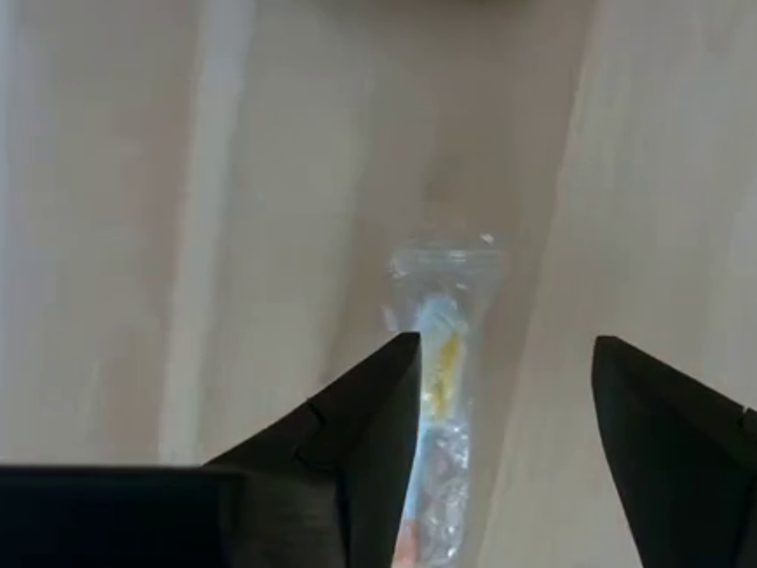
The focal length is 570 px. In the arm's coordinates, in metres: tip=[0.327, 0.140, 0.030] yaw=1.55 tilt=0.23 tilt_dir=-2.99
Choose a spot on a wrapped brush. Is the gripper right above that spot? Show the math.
Wrapped brush: pixel (440, 375)
Spot straight below the gripper: (498, 314)
Error right in the image ~ -0.016 m
Error up in the image ~ -0.017 m
Image right, in the arm's axes = (cos(yaw), sin(yaw)) = (cos(1.55), sin(1.55)) = (0.021, 1.000)
Image up, in the arm's axes = (-sin(yaw), cos(yaw)) = (-1.000, 0.021)
Move = error right * image right + error up * image up = -0.016 * (0.021, 1.000) + (-0.017) * (-1.000, 0.021) = (0.017, -0.016) m
Target = tip + move = (0.327, 0.140) + (0.017, -0.016) = (0.344, 0.124) m
Distance to move = sqrt(0.017**2 + (-0.016)**2) = 0.023 m
Lined up (within 0.02 m)? 0.023 >= 0.02, so no
